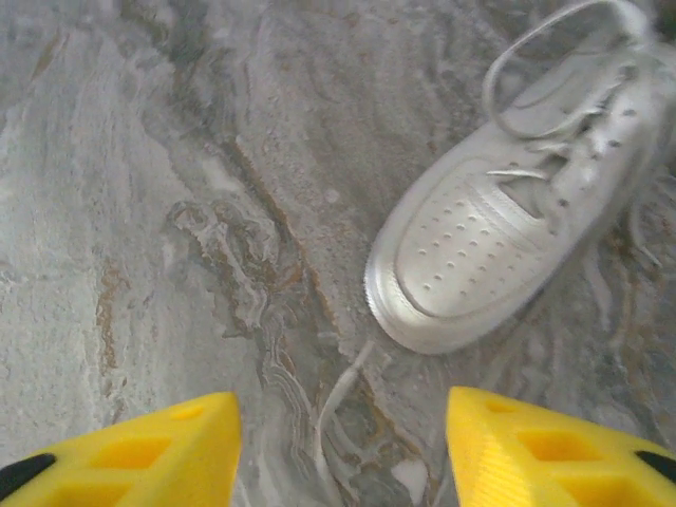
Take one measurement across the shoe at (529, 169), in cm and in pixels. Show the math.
Physical span ≈ 19.1 cm
Edge pixels: (385, 330), (652, 33)
Apparent span = sqrt((652 - 385)^2 + (330 - 33)^2) = 399 px
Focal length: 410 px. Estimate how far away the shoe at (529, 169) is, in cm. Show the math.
Distance from the camera = focal length * physical span / apparent span = 410 * 19.1 / 399 = 19.6 cm
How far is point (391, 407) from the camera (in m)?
0.238
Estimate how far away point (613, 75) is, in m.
0.194
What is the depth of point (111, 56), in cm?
33.0
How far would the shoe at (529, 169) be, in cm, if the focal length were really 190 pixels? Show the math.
Distance from the camera = focal length * physical span / apparent span = 190 * 19.1 / 399 = 9.1 cm
